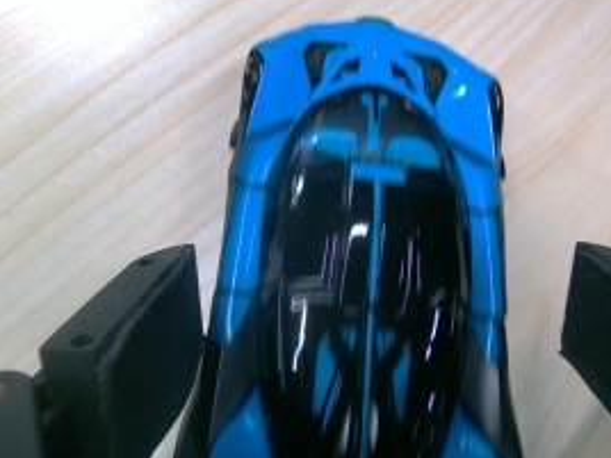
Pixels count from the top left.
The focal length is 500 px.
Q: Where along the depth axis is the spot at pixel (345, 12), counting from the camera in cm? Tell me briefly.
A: 17 cm.
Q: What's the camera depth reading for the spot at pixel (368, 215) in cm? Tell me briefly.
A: It's roughly 10 cm from the lens.
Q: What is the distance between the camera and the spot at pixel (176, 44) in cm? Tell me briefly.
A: 16 cm.
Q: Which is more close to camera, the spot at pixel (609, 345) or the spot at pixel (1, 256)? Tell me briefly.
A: The spot at pixel (609, 345) is in front.
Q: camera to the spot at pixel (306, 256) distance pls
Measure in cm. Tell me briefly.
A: I'd say 10 cm.
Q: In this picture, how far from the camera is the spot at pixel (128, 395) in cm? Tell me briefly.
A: Looks like 6 cm.
